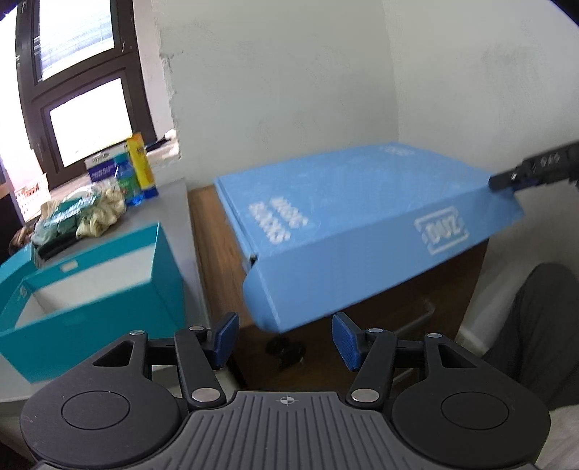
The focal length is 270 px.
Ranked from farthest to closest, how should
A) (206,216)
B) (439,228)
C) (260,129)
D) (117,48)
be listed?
(117,48)
(260,129)
(206,216)
(439,228)

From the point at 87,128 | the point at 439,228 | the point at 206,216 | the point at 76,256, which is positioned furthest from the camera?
the point at 87,128

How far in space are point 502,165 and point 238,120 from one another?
22.92 inches

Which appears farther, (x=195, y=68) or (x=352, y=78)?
(x=352, y=78)

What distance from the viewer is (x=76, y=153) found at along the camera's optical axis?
41.64 inches

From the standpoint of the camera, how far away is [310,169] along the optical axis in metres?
0.35

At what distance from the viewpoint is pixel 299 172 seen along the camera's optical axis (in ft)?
1.14

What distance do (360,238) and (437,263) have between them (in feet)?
0.23

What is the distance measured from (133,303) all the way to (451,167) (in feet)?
1.28

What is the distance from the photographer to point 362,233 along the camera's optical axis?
0.664ft

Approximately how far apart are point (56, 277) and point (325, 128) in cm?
61.5

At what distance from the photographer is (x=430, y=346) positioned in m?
0.08

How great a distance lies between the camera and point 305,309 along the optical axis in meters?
0.17

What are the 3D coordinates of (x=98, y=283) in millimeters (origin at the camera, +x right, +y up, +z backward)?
(-165, -28, -193)

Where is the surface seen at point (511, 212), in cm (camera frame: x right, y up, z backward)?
(26.8, 4.8, -24.0)

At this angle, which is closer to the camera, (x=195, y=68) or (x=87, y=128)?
(x=195, y=68)

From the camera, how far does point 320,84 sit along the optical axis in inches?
21.52

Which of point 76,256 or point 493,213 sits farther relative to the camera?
point 493,213

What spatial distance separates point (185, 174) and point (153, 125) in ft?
2.98

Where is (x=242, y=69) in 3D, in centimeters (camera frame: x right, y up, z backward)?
(-9.5, 38.6, -47.5)

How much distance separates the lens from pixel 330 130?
0.61 m

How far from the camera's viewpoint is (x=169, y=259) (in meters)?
0.19

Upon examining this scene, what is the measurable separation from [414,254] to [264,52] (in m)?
0.53
